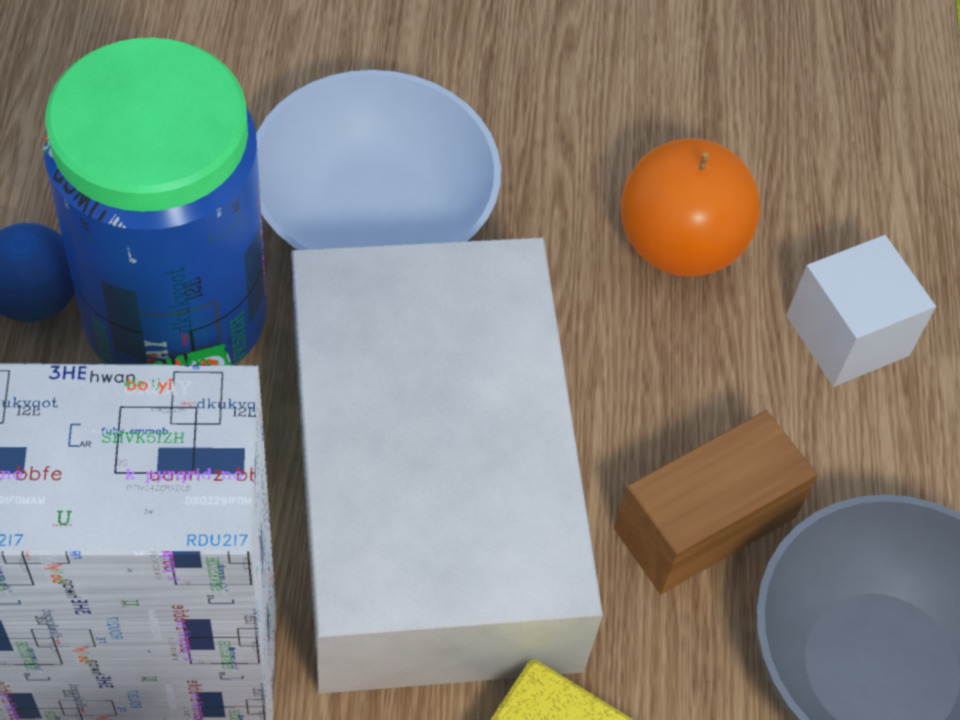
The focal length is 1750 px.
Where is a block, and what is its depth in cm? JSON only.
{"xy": [713, 501], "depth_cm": 69.7}
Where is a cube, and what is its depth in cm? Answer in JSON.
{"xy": [859, 310], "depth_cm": 74.9}
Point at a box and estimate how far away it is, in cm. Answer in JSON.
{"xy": [439, 466], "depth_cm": 67.5}
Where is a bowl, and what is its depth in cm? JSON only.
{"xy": [375, 163], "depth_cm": 81.7}
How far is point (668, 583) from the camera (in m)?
0.710
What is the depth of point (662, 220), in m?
0.760
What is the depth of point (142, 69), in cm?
66.0
